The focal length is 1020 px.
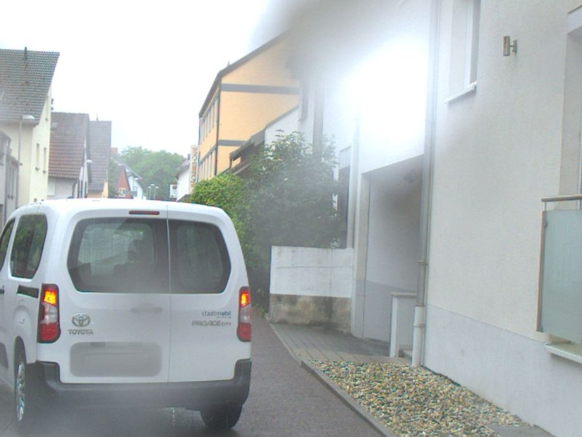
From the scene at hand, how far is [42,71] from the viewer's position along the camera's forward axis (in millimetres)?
56333

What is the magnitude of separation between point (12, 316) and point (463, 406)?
14.9 feet

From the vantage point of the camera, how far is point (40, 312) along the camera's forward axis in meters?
7.21

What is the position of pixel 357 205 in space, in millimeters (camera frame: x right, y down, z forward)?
(1221, -229, 18999)

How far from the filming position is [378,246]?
60.9ft

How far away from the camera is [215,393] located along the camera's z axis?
749cm

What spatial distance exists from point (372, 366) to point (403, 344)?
7.38 feet

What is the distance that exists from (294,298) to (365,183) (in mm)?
2360

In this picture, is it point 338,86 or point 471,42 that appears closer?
point 471,42

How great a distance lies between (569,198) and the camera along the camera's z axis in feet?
26.2

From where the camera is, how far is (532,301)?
910 cm

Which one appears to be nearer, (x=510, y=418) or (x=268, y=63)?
(x=510, y=418)

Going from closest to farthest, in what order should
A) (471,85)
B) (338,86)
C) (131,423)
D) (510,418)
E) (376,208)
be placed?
1. (131,423)
2. (510,418)
3. (471,85)
4. (376,208)
5. (338,86)

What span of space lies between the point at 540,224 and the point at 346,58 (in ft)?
43.0

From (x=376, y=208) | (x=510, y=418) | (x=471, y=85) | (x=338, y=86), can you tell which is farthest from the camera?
(x=338, y=86)

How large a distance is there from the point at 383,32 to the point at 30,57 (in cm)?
4433

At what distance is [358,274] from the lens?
735 inches

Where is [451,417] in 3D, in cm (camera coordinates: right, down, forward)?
(141, 166, 908)

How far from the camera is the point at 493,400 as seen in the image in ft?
32.8

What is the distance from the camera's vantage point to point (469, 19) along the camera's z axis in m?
12.3

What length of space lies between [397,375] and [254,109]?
42337 mm

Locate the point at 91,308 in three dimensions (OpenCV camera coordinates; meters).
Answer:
(-1.43, 0.62, 7.24)

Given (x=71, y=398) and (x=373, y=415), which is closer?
(x=71, y=398)
